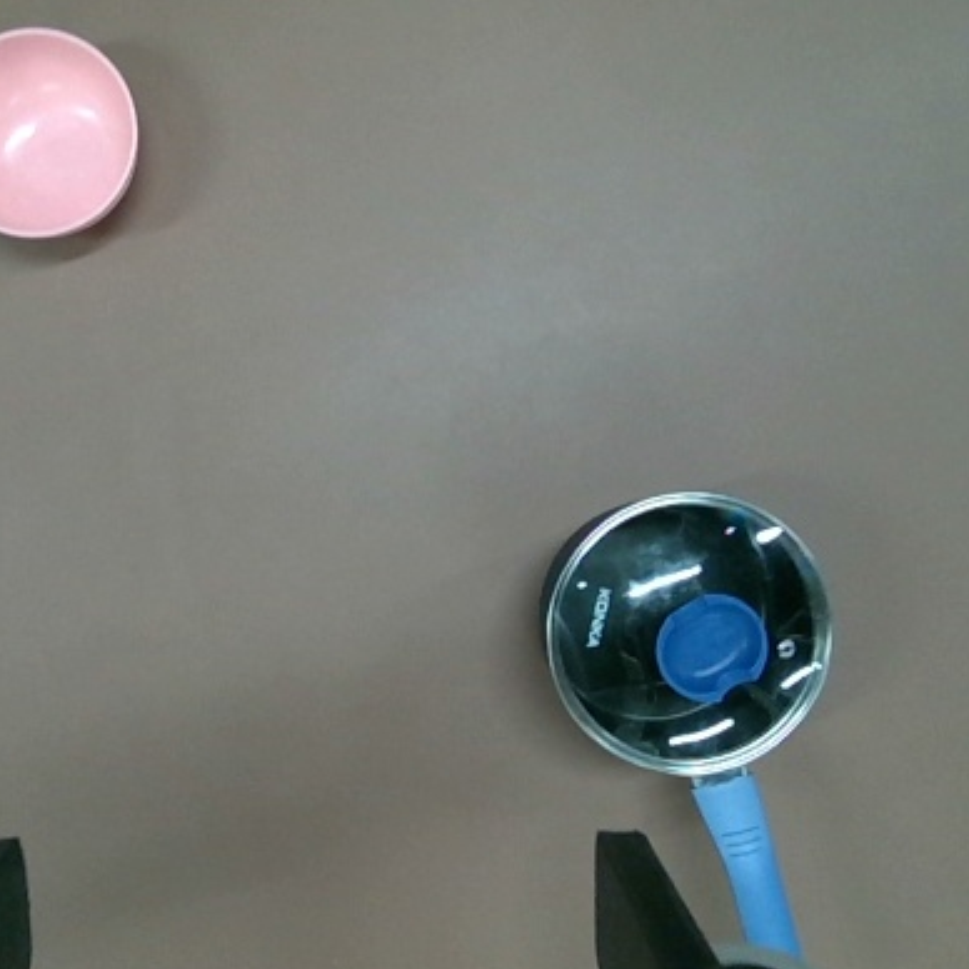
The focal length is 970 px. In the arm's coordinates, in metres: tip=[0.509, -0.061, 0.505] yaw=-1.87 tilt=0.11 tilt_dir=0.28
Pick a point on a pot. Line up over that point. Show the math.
Pot: at (690, 635)
Where the gripper would land: (399, 570)
Offset right in the picture: about 0.167 m
Offset up in the picture: about -0.027 m
Picture right, in the arm's axes = (cos(yaw), sin(yaw)) = (cos(-1.87), sin(-1.87)) = (-0.295, -0.956)
Picture up, in the arm's axes = (-sin(yaw), cos(yaw)) = (0.956, -0.295)
Move = offset right * picture right + offset up * picture up = 0.167 * (-0.295, -0.956) + (-0.027) * (0.956, -0.295) = (-0.075, -0.152) m
Goal = tip + move = (0.509, -0.061) + (-0.075, -0.152) = (0.434, -0.213) m
Length of the move = sqrt((-0.075)^2 + (-0.152)^2) = 0.169 m
Lined up to begin with (within 0.02 m)? 0.169 >= 0.02, so no
